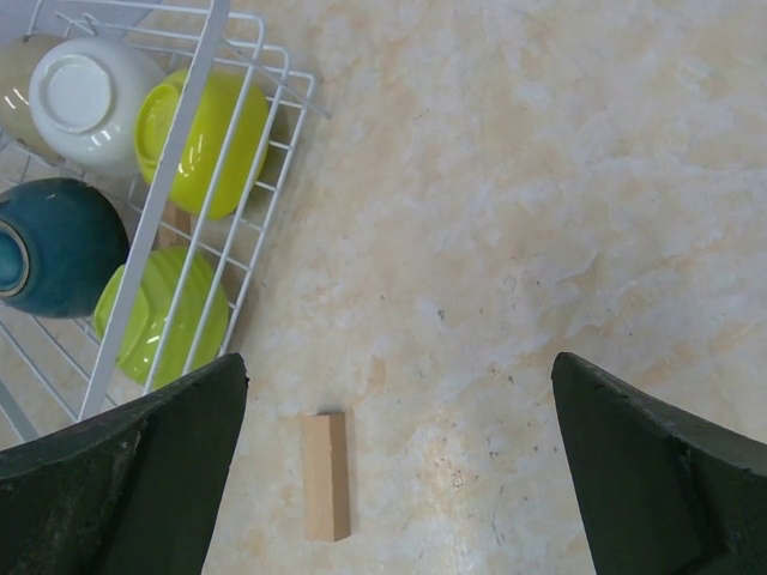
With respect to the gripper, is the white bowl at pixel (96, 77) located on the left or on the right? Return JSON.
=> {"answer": "left"}
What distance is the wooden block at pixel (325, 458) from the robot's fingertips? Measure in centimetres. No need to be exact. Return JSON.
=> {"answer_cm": 20}
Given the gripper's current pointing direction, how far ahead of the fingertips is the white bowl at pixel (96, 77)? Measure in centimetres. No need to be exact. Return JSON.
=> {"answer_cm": 30}
